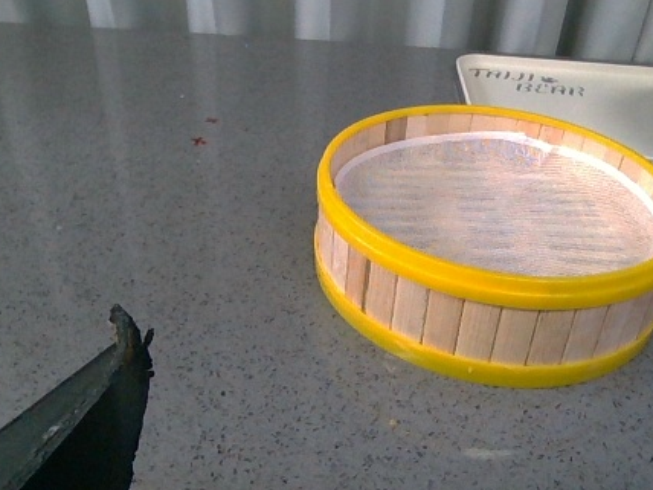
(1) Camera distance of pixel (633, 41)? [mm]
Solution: I'd say 759 mm.
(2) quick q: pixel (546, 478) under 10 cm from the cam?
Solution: nope
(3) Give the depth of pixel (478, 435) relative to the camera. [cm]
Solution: I'd say 28.6 cm.
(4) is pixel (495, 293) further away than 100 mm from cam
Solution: yep
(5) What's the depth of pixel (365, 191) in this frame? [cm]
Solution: Approximately 40.7 cm.
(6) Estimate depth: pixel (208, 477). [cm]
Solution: The depth is 26.5 cm.
